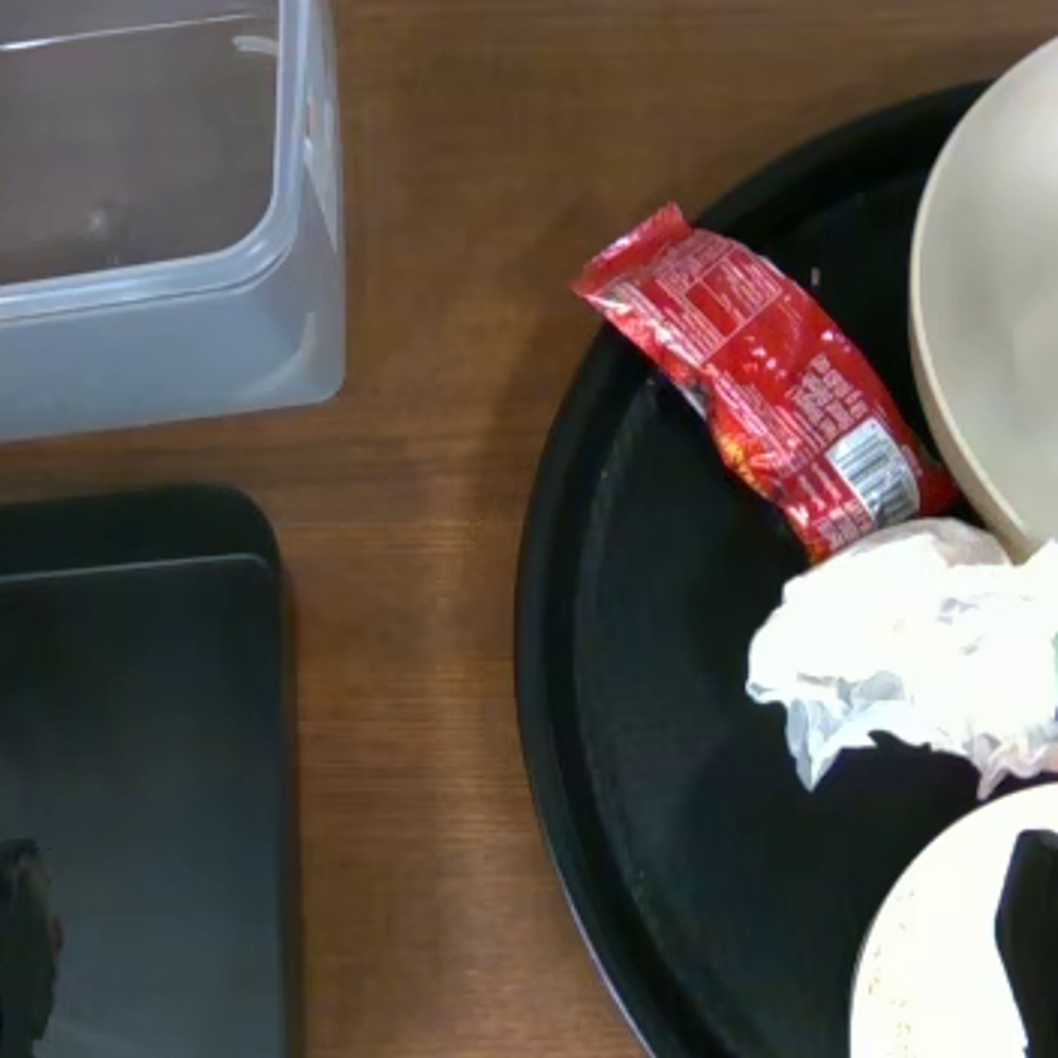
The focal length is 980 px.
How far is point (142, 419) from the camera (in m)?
0.308
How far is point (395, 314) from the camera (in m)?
0.325
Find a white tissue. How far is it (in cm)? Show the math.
Pixel: (903, 644)
Edges: (749, 684), (1050, 647)
Size in the image = √((1050 - 749)² + (684 - 647)²) = 303 px
Real size ≈ 7.7 cm
Depth = focal length × real size / size in the image = 980 × 7.7 / 303 = 24.9 cm
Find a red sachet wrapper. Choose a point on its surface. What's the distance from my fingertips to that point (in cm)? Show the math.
Where the fingertips would meet: pixel (526, 887), depth ≈ 9.5 cm
Red sachet wrapper: pixel (734, 332), depth ≈ 27.6 cm
Forward = object depth - fingertip depth = 27.6 - 9.5 = 18.1 cm
Right of the fingertips ≈ 5.7 cm
Down from the fingertips ≈ -9.3 cm
Distance = √(forward² + right² + down²) = √(18.1² + 5.7² + (-9.3)²) = 21.1 cm
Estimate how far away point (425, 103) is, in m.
0.350
